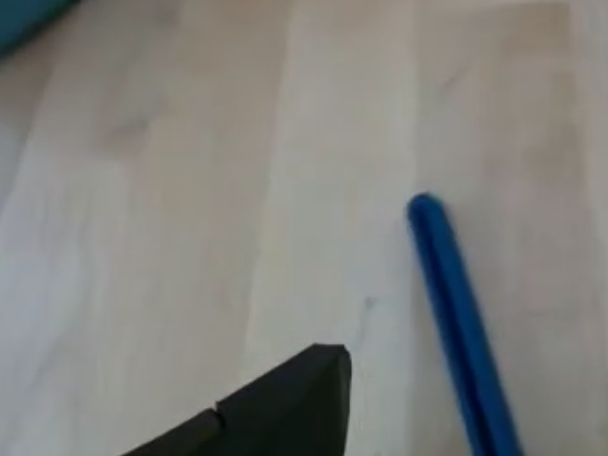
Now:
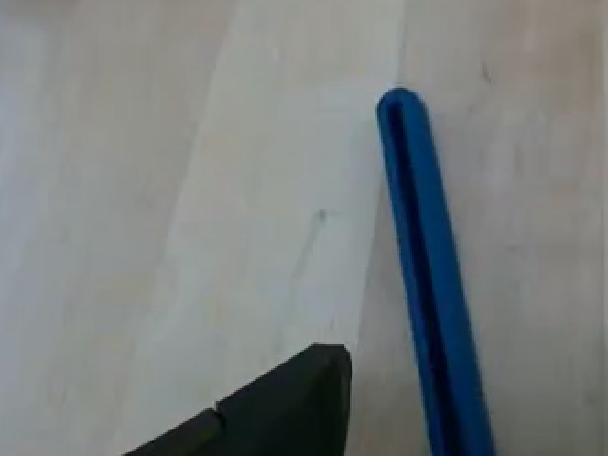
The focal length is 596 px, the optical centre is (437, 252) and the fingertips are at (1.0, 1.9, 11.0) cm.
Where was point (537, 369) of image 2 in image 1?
[558, 410]
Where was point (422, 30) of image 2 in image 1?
[430, 140]
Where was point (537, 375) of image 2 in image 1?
[559, 414]
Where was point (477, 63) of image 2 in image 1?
[478, 162]
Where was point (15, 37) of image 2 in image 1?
[99, 174]
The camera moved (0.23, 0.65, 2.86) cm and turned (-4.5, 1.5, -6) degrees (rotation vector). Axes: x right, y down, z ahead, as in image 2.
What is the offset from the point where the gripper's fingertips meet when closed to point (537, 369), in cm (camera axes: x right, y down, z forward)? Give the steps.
In image 1: (558, 410)
Lens distortion: small, but the shift is too small to rely on once the turn is undone
Estimated depth ≈ 11.0 cm
Right of the camera = (x - centre x) × depth / focal length = (537 - 437) × 11.0 / 596 = 1.8 cm
Down from the camera = (y - centre y) × depth / focal length = (369 - 252) × 11.0 / 596 = 2.2 cm
Offset = (right, down, depth) - fingertips = (1.8, 2.2, 11.0) - (1.0, 1.9, 11.0) = (0.8, 0.3, 0.0) cm
Is that point where the fingertips would close? yes
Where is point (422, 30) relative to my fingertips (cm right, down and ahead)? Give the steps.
In image 1: (430, 140)
Lens distortion: small
Without the rotation = (430, 140) rotated by (4.5, -1.5, 6) degrees = (429, 90)
Shift in y = 90 - 30 = 60 px
Pixels from centre = 90 - 252 = -162 px
Depth = (focal length × move down - pixels from centre × move ahead) / shift = (596 × 0.65 - (-162) × 2.86) / 60 = (387.4 - (-463.32)) / 60 = 850.72 / 60 = 14.2 cm
Right of the camera = (x - centre x) × depth / focal length = (422 - 437) × 14.2 / 596 = -0.4 cm
Down from the camera = (y - centre y) × depth / focal length = (30 - 252) × 14.2 / 596 = -5.3 cm
Offset = (right, down, depth) - fingertips = (-0.4, -5.3, 14.2) - (1.0, 1.9, 11.0) = (-1.4, -7.2, 3.2) cm
Is that point where the fingertips would close? no
